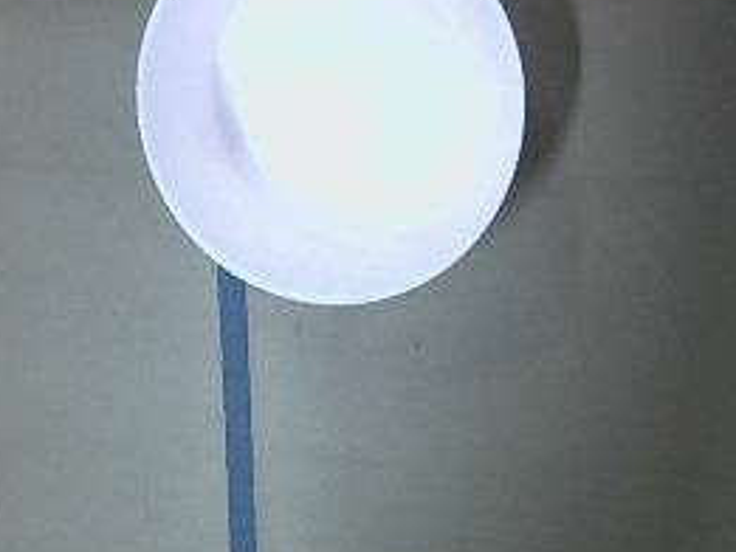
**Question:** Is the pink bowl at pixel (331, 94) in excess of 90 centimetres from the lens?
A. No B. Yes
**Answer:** A

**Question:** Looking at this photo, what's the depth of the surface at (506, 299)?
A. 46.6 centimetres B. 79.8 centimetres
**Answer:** A

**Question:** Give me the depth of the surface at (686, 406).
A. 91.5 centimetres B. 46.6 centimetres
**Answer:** B

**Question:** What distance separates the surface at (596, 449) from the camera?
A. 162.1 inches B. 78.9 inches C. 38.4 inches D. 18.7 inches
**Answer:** D

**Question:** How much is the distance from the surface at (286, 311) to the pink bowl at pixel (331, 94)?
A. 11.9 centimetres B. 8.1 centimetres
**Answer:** B

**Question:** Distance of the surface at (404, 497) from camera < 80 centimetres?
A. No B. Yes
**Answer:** B

